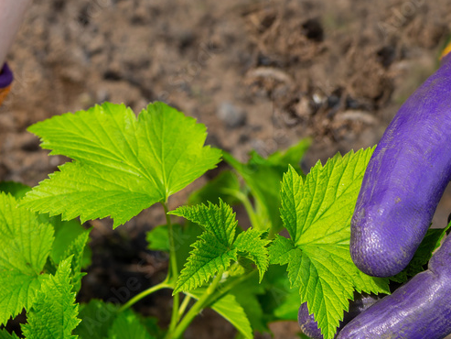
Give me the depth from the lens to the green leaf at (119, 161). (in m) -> 0.380
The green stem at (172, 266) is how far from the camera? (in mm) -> 383
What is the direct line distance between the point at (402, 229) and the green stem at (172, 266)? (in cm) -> 11.1
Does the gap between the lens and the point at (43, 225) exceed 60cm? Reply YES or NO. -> NO
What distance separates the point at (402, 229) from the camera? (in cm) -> 34.6
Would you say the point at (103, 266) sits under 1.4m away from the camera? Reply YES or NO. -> YES
